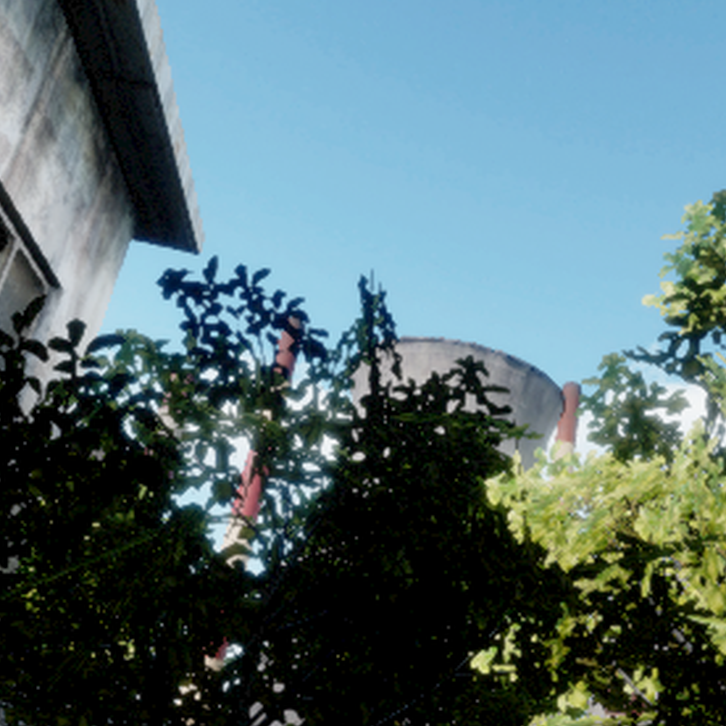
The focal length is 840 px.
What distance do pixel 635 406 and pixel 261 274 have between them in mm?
3688

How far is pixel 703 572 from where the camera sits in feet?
20.5

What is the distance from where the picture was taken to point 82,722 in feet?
22.2

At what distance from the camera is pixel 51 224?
9573mm

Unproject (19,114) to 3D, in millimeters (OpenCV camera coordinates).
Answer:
(-2996, -2144, 8598)

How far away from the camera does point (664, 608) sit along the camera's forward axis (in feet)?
21.1

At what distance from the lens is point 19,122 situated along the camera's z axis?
8.62 metres

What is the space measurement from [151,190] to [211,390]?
5.02 meters

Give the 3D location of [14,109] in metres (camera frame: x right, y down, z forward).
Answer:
(-3.00, -2.16, 8.49)

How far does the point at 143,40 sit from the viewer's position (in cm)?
928

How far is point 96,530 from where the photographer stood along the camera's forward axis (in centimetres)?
679

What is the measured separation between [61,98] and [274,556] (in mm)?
5306

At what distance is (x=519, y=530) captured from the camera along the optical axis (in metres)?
6.80

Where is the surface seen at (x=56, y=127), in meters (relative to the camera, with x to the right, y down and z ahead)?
(-2.93, -2.23, 9.36)

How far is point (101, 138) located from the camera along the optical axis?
34.4 feet
